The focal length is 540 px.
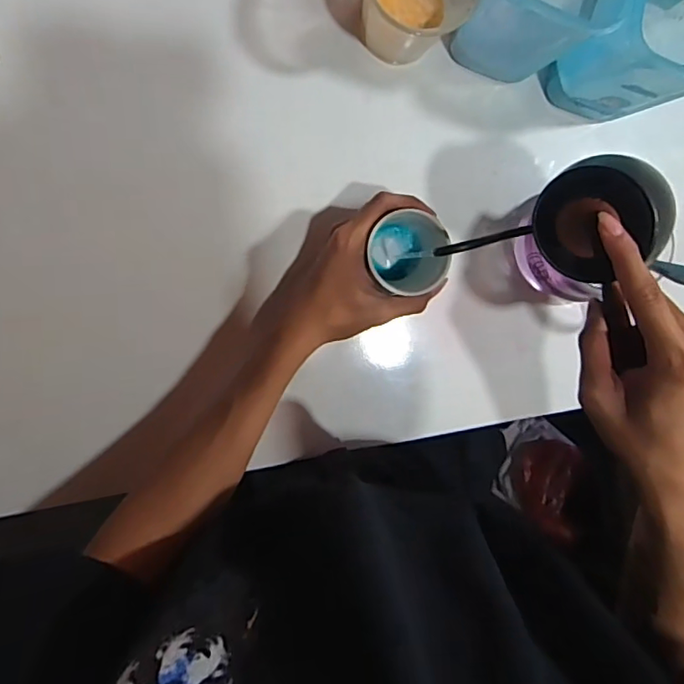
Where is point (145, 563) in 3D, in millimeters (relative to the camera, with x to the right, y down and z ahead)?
(-118, 129, 380)

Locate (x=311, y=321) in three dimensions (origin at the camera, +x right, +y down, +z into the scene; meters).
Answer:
(-0.021, -0.019, 0.415)

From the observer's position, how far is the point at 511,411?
494 millimetres

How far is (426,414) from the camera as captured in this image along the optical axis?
1.636 feet

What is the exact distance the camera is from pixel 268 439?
0.479 m

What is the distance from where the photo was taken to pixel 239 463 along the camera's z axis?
427 mm

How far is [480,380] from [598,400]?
180 mm

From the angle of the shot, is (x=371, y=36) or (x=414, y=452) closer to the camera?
(x=371, y=36)

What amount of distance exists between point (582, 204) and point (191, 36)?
35.5cm

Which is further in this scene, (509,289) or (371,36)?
(509,289)

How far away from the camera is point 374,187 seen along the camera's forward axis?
0.464 meters

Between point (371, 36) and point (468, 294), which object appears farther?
point (468, 294)

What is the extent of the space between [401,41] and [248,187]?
183 mm

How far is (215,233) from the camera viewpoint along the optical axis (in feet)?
1.545

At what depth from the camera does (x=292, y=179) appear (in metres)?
0.461

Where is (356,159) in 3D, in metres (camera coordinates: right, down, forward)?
(0.014, -0.163, 0.458)

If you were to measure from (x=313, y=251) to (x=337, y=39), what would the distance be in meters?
0.186

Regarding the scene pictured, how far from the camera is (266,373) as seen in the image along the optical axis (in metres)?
0.422

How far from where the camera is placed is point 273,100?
44.5 centimetres

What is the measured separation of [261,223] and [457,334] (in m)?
0.199

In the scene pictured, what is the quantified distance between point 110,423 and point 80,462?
0.034m
